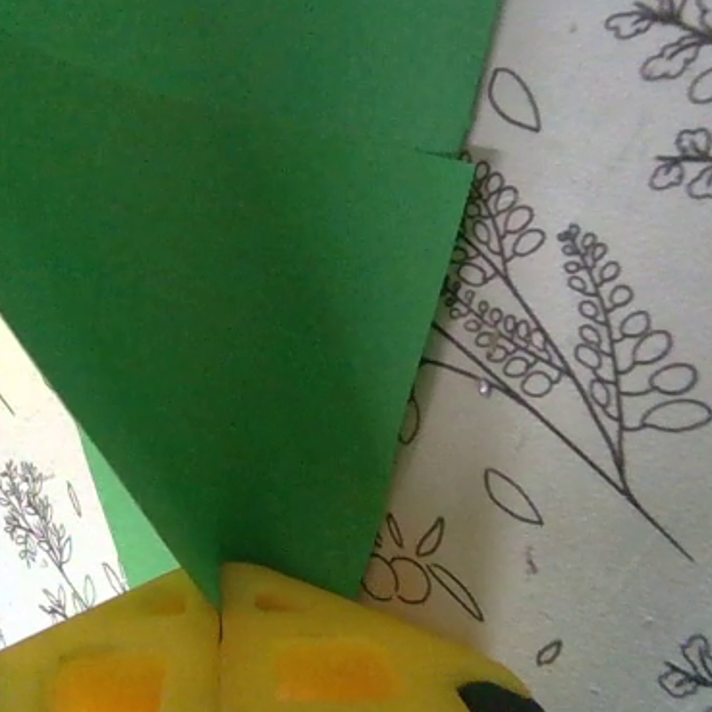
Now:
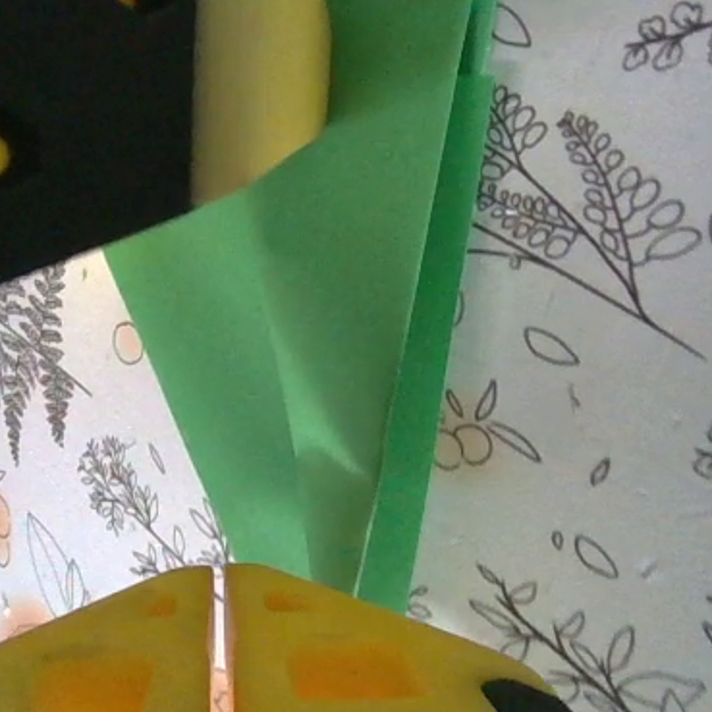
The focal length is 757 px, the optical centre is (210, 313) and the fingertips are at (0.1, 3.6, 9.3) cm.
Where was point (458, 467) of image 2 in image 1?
[389, 601]
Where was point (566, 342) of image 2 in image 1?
[531, 497]
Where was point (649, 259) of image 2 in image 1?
[644, 426]
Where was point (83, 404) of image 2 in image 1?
[5, 420]
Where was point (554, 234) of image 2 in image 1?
[536, 368]
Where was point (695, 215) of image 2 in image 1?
[710, 388]
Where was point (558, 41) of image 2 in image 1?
[574, 133]
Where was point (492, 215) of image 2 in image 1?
[466, 327]
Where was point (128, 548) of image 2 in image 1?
[38, 584]
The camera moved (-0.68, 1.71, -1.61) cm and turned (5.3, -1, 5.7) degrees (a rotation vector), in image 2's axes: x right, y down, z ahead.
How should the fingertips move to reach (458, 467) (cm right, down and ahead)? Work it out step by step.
Same point in image 1: (389, 601)
Lens distortion: small
With the camera's turn undone = (389, 601) rotated by (-5.3, 1, -5.7) degrees = (443, 665)
Disparity in y = 665 - 467 = 198 px
Pixels from centre = 665 - 313 = 352 px
Depth = (focal length * move down - pixels from centre * move ahead) / disparity = (757 * 1.71 - 352 * (-1.61)) / 198 = (1294.47 - (-566.72)) / 198 = 1861.19 / 198 = 9.4 cm
Right of the camera = (x - centre x) * depth / focal length = (458 - 210) * 9.4 / 757 = 3.1 cm
Down from the camera = (y - centre y) * depth / focal length = (467 - 313) * 9.4 / 757 = 1.9 cm
Offset = (right, down, depth) - fingertips = (3.1, 1.9, 9.4) - (0.1, 3.6, 9.3) = (3.0, -1.7, 0.1) cm
Between the fingers? maybe
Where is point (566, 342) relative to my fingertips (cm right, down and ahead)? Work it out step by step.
Same point in image 1: (531, 497)
Lens distortion: small
With the camera's turn undone = (531, 497) rotated by (-5.3, 1, -5.7) degrees = (576, 540)
Disparity in y = 540 - 342 = 198 px
Pixels from centre = 540 - 313 = 227 px
Depth = (focal length * move down - pixels from centre * move ahead) / disparity = (757 * 1.71 - 227 * (-1.61)) / 198 = (1294.47 - (-365.47)) / 198 = 1659.94 / 198 = 8.4 cm
Right of the camera = (x - centre x) * depth / focal length = (566 - 210) * 8.4 / 757 = 4.0 cm
Down from the camera = (y - centre y) * depth / focal length = (342 - 313) * 8.4 / 757 = 0.3 cm
Offset = (right, down, depth) - fingertips = (4.0, 0.3, 8.4) - (0.1, 3.6, 9.3) = (3.9, -3.3, -0.9) cm
Between the fingers? no
